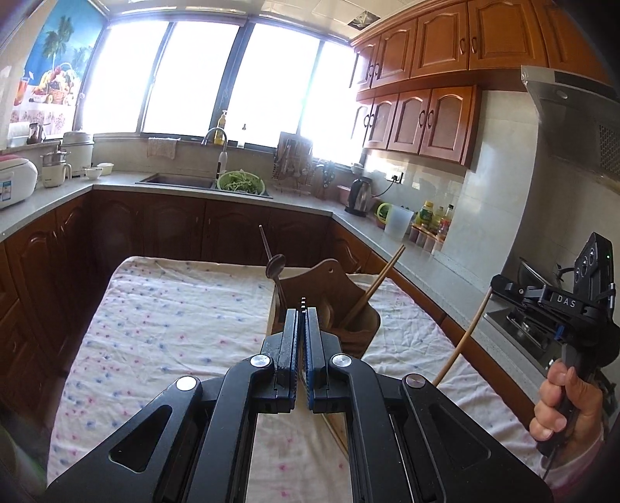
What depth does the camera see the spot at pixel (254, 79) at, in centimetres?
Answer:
154.4 centimetres.
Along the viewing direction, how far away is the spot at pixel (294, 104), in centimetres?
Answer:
171.9 centimetres.
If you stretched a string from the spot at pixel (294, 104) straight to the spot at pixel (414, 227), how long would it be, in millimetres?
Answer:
1394 millimetres.
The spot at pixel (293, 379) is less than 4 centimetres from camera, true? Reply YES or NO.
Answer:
NO.
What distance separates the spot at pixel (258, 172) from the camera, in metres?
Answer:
1.678 metres.
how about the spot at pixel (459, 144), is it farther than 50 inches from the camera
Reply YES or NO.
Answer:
NO.
